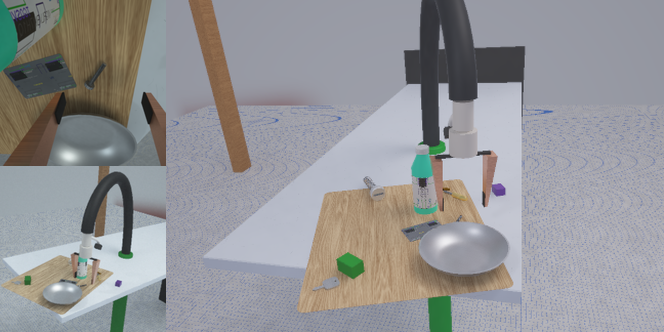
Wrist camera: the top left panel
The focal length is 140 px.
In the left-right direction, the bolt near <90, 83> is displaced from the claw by 17 millimetres to the left.
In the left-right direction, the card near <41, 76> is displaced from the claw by 85 millimetres to the left.
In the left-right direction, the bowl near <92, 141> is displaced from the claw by 23 millimetres to the left.
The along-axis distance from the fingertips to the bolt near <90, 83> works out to 32 millimetres.
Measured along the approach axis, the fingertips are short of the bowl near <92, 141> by 38 millimetres.
